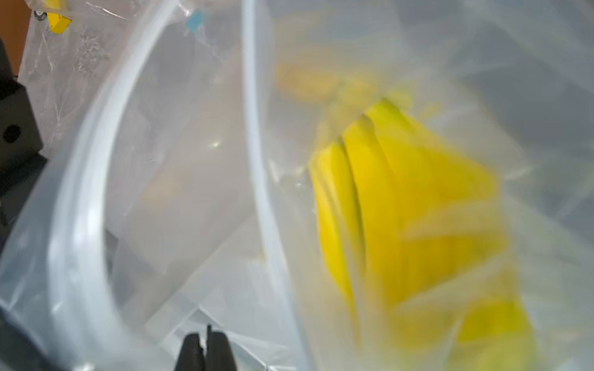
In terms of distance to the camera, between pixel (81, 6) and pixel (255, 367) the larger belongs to pixel (81, 6).
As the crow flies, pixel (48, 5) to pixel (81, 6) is 54 millimetres.
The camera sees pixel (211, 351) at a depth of 88 millimetres.
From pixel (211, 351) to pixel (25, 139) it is 111 millimetres.
